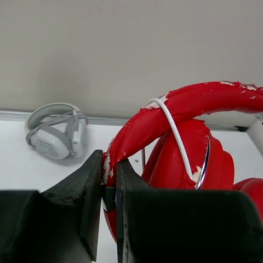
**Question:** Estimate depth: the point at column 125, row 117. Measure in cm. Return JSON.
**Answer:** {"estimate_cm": 80.2}

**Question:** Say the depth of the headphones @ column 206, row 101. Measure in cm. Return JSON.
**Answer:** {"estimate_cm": 13.7}

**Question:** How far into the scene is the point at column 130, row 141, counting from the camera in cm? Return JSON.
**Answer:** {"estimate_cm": 12.4}

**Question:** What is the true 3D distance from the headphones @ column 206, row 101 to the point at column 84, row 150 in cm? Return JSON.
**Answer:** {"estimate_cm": 49.6}

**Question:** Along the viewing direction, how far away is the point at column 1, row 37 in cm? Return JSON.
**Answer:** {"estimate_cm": 50.8}

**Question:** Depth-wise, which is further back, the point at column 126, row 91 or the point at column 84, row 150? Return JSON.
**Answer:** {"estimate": "point at column 126, row 91"}

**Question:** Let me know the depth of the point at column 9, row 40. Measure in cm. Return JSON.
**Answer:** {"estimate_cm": 51.7}

